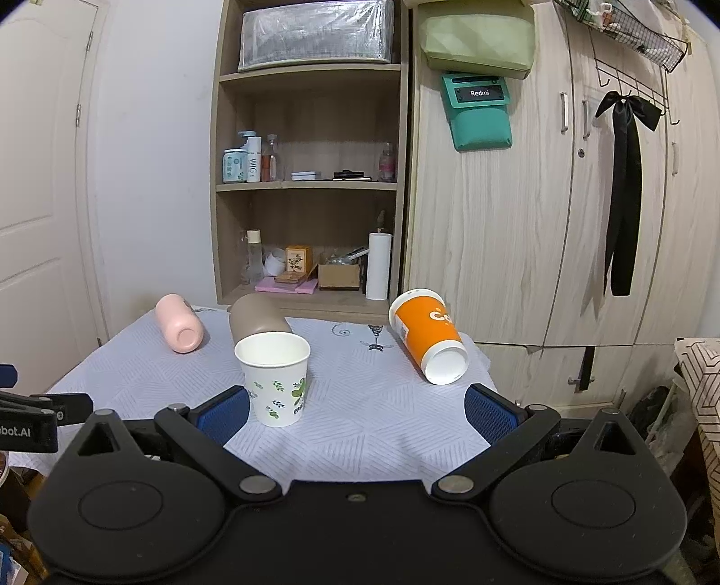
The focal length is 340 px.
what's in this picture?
Black gripper jaws with blue pads are in front of a table holding an upright white cup with a green leaf pattern and a few cups lying on their sides, with a shelf unit and wardrobe behind.
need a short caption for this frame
A robot gripper faces a cloth-covered table with several cups, in front of shelves and pale wood cabinets.
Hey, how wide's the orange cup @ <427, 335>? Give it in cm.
I'd estimate 7.1 cm.
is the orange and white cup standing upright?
No, it's tipped over on its side.
